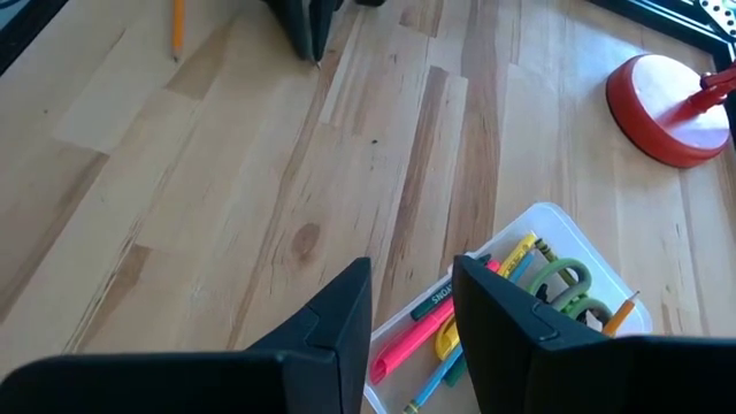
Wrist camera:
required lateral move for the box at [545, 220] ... Right.
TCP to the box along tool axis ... 0.200 meters.
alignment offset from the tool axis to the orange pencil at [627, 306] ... 0.181 meters right; 0.112 meters down.
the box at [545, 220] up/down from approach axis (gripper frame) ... 0.066 meters down.
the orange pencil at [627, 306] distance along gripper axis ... 0.140 meters.
